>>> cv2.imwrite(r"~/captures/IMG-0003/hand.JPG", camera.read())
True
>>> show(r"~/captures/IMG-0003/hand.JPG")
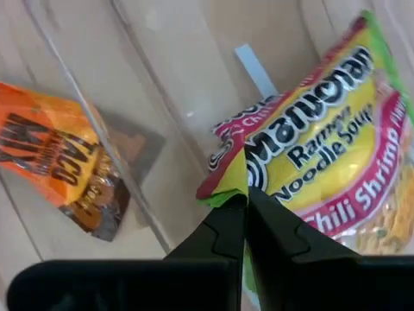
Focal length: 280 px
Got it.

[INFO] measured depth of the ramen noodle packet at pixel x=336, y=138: 5 inches
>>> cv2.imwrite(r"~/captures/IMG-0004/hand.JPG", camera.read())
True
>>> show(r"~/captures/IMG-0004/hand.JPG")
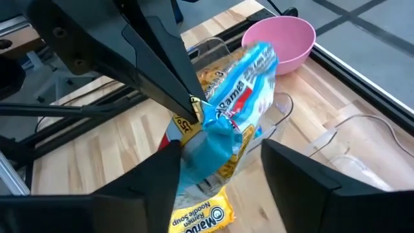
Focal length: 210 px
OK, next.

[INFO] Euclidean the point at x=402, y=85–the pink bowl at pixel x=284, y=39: 51 inches
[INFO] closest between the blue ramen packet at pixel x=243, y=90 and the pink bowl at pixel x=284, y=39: the blue ramen packet
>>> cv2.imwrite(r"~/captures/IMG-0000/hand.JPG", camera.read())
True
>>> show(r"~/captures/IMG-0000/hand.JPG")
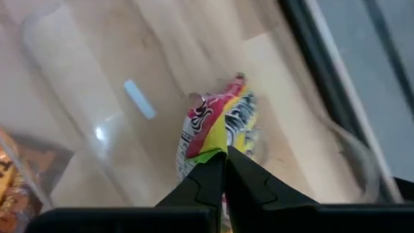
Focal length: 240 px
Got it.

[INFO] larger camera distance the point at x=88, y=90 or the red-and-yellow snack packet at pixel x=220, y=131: the point at x=88, y=90
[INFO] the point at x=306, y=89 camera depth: 10 inches
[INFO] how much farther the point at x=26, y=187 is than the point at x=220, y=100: 3 inches
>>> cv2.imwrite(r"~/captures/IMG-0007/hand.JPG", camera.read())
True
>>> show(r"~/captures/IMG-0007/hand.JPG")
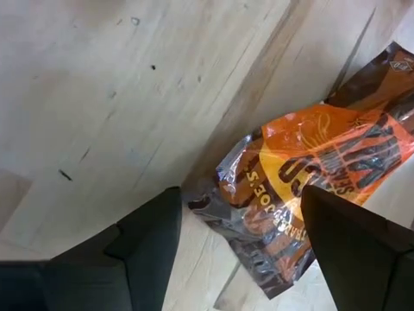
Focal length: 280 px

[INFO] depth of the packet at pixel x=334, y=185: 4 inches
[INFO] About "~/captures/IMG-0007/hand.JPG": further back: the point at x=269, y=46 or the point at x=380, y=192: the point at x=380, y=192
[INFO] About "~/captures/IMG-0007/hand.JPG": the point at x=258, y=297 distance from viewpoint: 5 inches
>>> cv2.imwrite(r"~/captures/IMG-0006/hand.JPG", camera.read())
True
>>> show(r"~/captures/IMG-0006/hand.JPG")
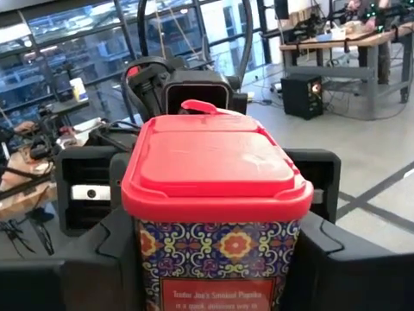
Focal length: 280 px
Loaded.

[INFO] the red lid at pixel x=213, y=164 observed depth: 3 inches
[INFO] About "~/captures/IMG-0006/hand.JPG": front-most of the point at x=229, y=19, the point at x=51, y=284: the point at x=51, y=284
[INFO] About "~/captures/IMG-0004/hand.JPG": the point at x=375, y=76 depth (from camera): 53 inches
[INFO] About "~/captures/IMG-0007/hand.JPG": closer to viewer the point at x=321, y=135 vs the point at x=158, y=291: the point at x=158, y=291
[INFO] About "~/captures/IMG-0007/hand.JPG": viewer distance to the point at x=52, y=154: 3 inches
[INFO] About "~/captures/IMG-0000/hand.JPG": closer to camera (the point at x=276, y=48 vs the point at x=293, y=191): the point at x=293, y=191
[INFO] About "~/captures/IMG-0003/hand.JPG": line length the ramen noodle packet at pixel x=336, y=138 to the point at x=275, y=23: 4 inches
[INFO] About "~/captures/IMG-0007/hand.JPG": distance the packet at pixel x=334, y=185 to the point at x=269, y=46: 2 inches
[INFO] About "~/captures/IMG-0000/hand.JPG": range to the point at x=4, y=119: 7 inches
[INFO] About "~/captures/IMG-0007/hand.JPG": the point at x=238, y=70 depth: 4 inches
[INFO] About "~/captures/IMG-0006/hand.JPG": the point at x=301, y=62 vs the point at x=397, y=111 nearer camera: the point at x=397, y=111
